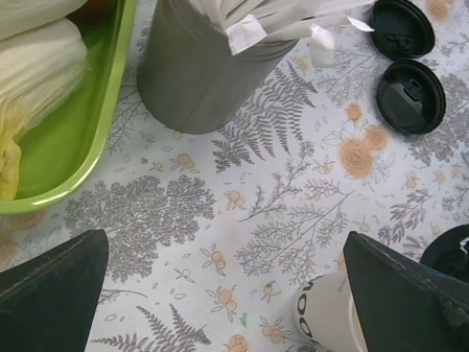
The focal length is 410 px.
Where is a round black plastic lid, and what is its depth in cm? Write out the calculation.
Location: (411, 94)
Edge pixels: (411, 61), (411, 133)
Span in pixels = 133 - 61 = 72 px
True span ≈ 8.9 cm
Depth = focal length · true span / span in pixels = 410 · 8.9 / 72 = 50.7 cm
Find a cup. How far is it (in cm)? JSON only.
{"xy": [325, 310], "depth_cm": 32.0}
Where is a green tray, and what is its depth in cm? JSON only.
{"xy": [63, 150], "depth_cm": 34.5}
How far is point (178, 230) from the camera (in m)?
0.369
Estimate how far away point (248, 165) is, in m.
0.408
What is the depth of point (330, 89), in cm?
46.5
